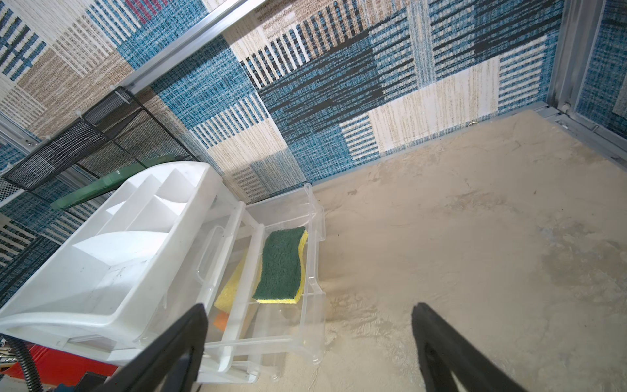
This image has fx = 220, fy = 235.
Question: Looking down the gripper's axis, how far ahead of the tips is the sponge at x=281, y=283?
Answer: about 16.4 centimeters

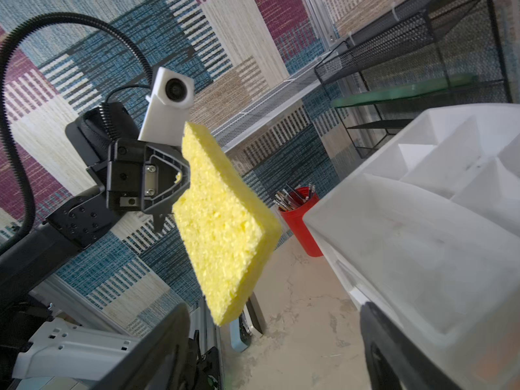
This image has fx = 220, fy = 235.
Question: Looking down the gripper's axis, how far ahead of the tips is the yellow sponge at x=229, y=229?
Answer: about 3.8 centimeters

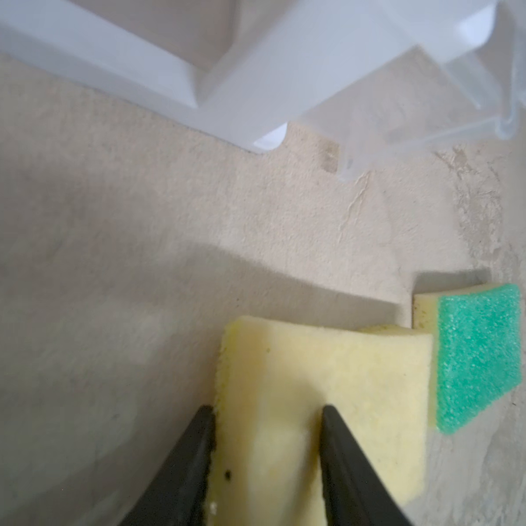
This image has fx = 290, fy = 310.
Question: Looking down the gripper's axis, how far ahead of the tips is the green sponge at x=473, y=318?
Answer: about 8.1 centimeters

